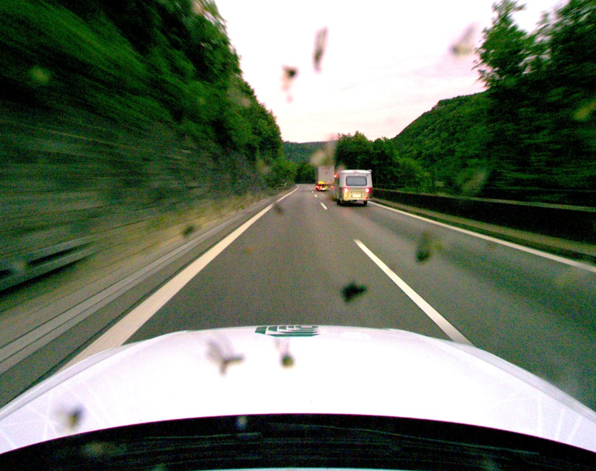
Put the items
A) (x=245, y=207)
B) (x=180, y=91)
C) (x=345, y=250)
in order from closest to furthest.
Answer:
1. (x=345, y=250)
2. (x=180, y=91)
3. (x=245, y=207)

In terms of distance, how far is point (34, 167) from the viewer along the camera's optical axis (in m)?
5.40

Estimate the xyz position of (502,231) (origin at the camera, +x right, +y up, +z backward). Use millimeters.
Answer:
(5452, 151, -10727)

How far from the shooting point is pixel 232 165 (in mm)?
23393

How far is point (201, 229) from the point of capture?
1236cm

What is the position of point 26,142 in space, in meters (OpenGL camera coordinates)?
(-4.02, 1.35, -5.38)

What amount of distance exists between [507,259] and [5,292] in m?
8.01

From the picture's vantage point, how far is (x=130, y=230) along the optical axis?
305 inches

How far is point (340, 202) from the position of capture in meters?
24.7

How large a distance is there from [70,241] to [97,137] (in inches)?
115

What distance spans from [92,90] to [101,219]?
3129 mm

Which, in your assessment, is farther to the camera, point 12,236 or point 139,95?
point 139,95

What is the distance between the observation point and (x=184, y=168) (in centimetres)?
1311

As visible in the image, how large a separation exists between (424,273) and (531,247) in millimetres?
4143

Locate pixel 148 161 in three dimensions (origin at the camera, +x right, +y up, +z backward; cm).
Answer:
(-414, 201, -1030)

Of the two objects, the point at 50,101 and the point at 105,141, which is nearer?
the point at 50,101

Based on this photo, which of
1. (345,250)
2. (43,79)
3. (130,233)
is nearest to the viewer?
(43,79)

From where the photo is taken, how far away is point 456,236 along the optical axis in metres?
10.8

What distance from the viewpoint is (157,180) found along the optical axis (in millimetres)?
10221

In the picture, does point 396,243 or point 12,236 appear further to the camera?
point 396,243

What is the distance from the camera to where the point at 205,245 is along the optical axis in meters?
9.39

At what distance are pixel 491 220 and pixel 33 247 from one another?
12155 millimetres

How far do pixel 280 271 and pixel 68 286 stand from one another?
3.15 meters
